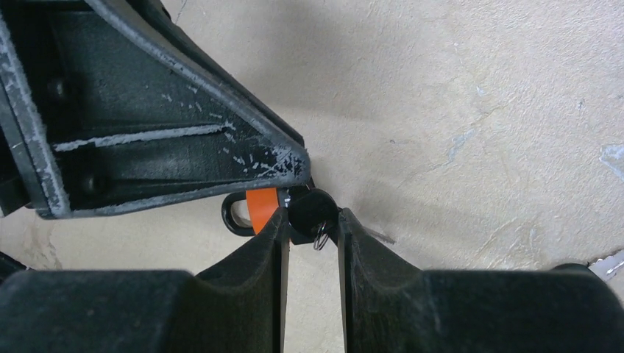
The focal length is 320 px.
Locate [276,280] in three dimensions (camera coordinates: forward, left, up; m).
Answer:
(0.090, 0.012, -0.028)

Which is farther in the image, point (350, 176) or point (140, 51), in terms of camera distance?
point (350, 176)

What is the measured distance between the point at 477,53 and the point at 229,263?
161 mm

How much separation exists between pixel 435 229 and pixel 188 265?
0.190 m

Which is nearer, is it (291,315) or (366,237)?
(366,237)

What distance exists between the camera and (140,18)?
0.314 feet

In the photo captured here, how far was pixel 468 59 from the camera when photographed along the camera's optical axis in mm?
168

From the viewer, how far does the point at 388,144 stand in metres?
0.188

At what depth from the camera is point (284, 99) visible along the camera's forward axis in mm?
205

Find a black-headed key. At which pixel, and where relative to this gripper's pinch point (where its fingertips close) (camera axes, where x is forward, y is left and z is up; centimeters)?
[313,208], offset (-0.5, 0.1, 0.3)

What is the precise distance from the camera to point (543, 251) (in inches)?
6.72

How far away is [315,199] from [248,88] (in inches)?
4.25

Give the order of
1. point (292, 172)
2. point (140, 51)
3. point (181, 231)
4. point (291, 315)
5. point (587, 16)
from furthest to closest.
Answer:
point (181, 231), point (291, 315), point (587, 16), point (292, 172), point (140, 51)

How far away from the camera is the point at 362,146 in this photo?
19.4 cm

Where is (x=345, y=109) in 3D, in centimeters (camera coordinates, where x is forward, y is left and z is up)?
(19.3, -1.7, 4.4)

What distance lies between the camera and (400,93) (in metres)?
0.182

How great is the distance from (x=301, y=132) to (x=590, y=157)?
0.509ft

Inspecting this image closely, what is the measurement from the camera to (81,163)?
0.102 metres
